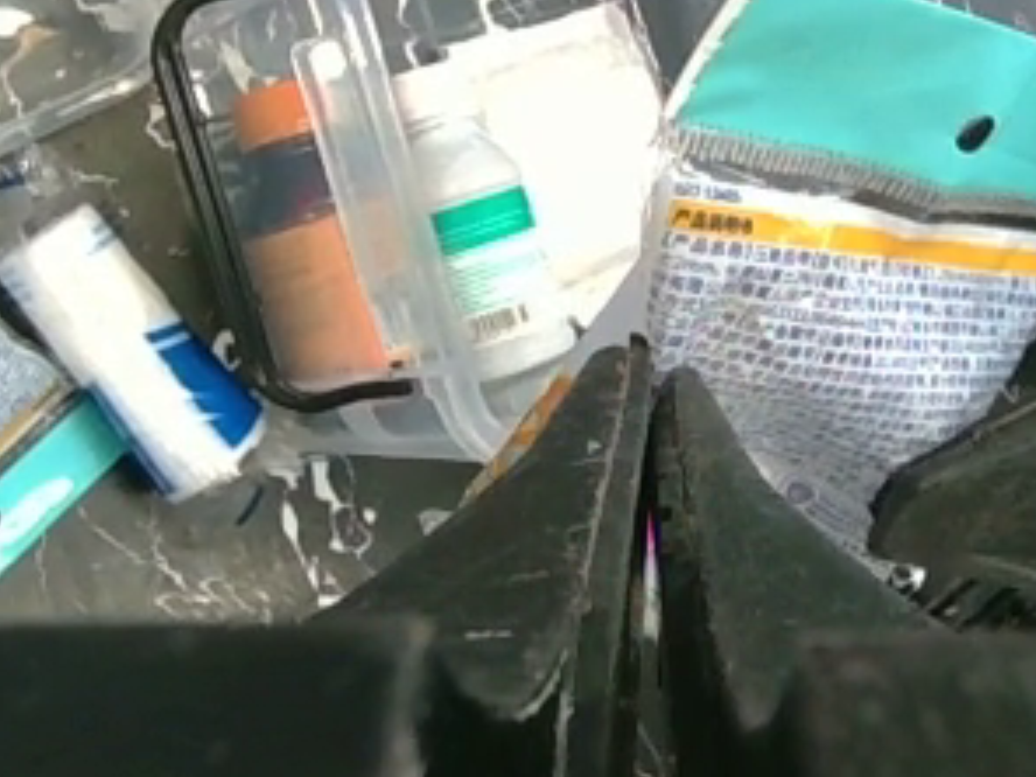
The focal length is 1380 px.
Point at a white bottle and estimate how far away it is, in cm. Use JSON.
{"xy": [505, 288], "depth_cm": 42.2}
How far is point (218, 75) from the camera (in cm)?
38.5
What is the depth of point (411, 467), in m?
0.442
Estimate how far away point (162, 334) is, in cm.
36.4
